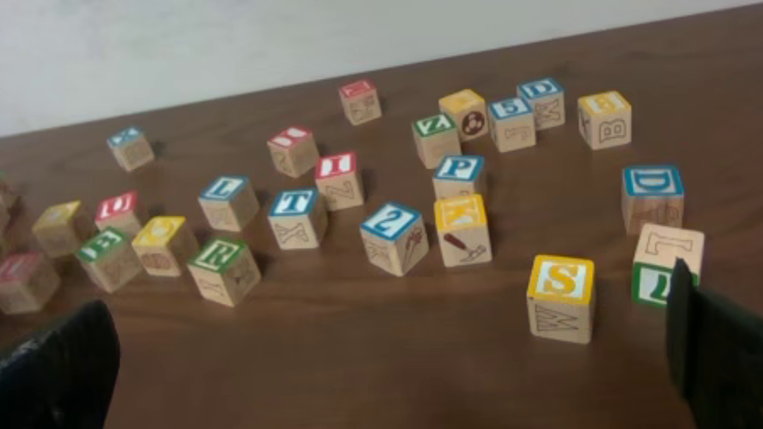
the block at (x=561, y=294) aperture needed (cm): 3.2
